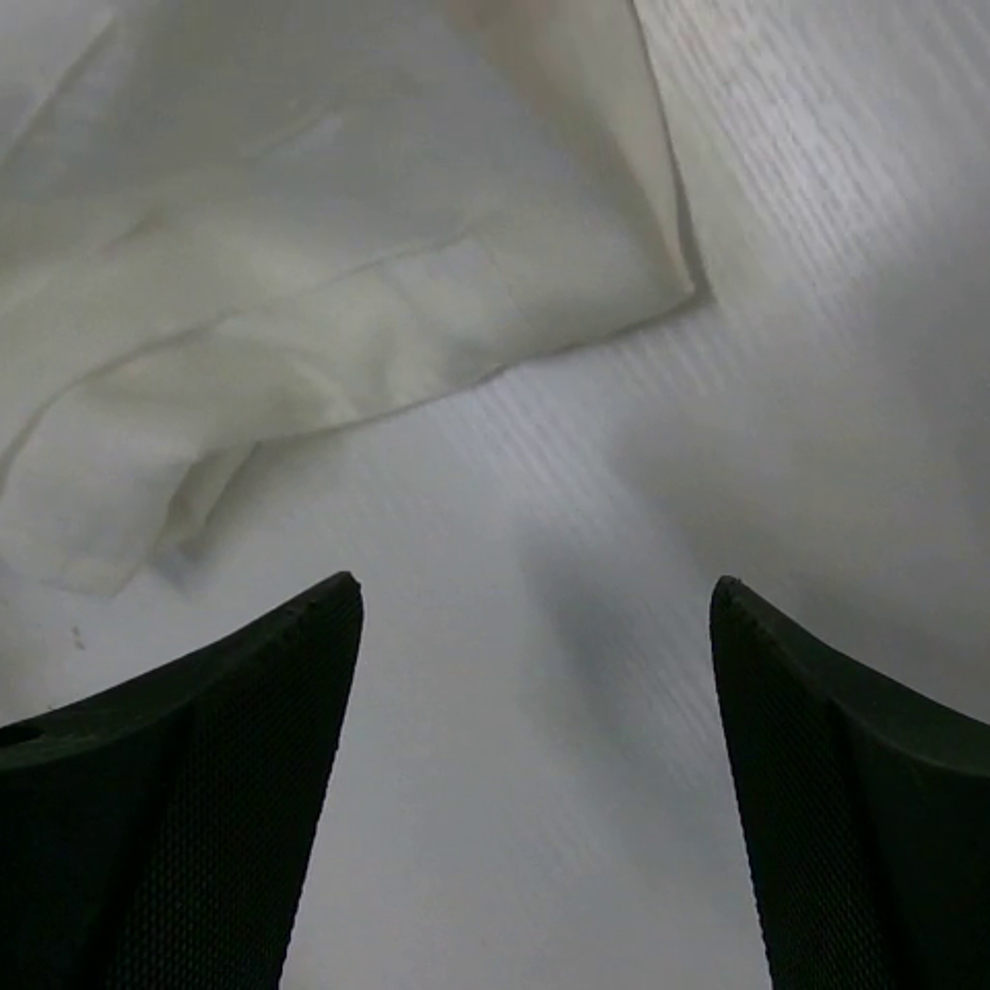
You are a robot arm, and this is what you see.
the cloth seen at x=227, y=232 distance from fingertips:
0.146m
